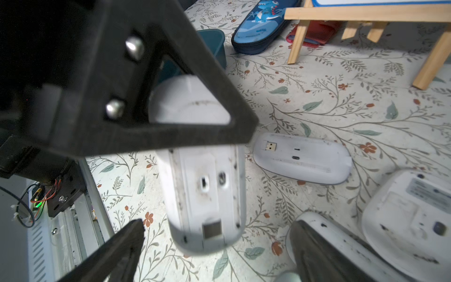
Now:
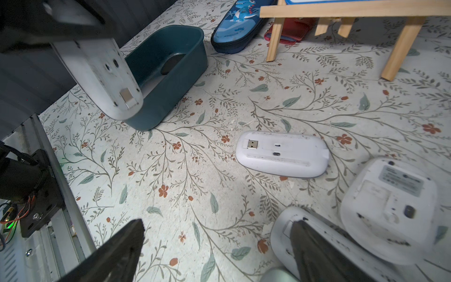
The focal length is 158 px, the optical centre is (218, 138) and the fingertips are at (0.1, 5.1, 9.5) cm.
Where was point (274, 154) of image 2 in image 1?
[293, 158]
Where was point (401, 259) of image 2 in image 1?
[428, 276]
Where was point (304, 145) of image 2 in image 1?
[325, 151]
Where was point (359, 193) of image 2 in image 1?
[383, 205]
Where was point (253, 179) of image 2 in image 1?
[269, 181]
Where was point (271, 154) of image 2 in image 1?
[290, 157]
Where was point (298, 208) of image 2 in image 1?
[316, 214]
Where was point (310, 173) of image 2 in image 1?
[331, 179]
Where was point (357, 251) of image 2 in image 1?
[378, 263]
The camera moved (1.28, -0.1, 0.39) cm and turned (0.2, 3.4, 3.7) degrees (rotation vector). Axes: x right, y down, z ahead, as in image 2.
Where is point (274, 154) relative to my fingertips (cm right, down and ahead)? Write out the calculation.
Match in image 1: (293, 158)
Lens distortion: small
Corrected for the turn = (293, 158) rotated by (-0.2, -3.4, -3.7) degrees = (283, 154)
Disparity in x = 283 - 274 = 9 px, too small to triangulate
Depth by eye ≈ 19.8 cm
Right of the camera = (x - centre x) · depth / focal length = (274 - 218) · 19.8 / 158 = 7.0 cm
Down from the camera = (y - centre y) · depth / focal length = (154 - 138) · 19.8 / 158 = 2.0 cm
From the fingertips = (right, down, depth) - fingertips = (7.0, 2.0, 19.8) - (0.1, 5.1, 9.5) = (6.9, -3.1, 10.3) cm
Between the fingers? no
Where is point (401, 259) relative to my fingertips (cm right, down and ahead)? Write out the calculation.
Match in image 1: (428, 276)
Lens distortion: small, but non-square pixels can throw off triangulation
Depth by eye ≈ 12.6 cm
Right of the camera ≈ 14.5 cm
Down from the camera ≈ 9.0 cm
From the fingertips = (right, down, depth) - fingertips = (14.5, 9.0, 12.6) - (0.1, 5.1, 9.5) = (14.4, 3.9, 3.1) cm
Between the fingers? no
